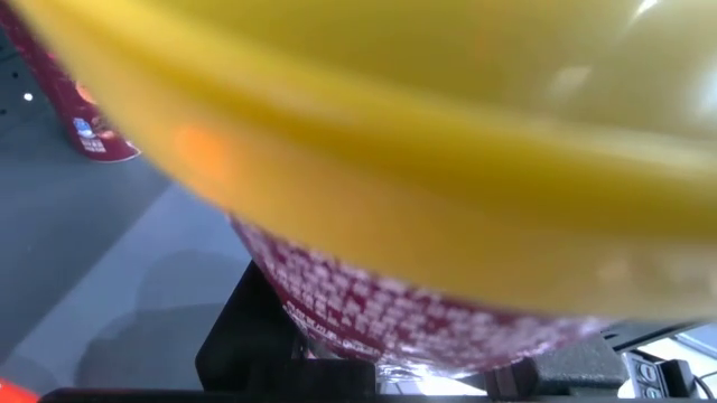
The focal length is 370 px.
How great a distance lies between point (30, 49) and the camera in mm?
254

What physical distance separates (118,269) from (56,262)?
4.2 centimetres

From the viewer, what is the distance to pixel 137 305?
0.262 metres

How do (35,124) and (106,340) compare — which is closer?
(106,340)

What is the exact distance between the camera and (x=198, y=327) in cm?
26.2

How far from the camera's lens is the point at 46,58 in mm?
254

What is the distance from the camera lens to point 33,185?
30.5cm

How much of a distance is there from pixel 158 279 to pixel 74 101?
0.152m

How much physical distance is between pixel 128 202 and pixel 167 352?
14.1 cm

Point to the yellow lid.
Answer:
[449,123]

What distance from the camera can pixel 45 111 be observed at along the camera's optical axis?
0.358 m

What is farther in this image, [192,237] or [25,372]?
[192,237]

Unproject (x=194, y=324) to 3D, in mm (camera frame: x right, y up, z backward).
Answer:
(-116, -85, -262)

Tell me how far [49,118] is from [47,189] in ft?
0.315

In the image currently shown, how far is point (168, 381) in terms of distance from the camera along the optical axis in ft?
0.773

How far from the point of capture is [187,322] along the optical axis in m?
0.262

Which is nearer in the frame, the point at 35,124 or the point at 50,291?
the point at 50,291

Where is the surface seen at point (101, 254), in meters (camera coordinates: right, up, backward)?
(-0.195, -0.037, -0.280)
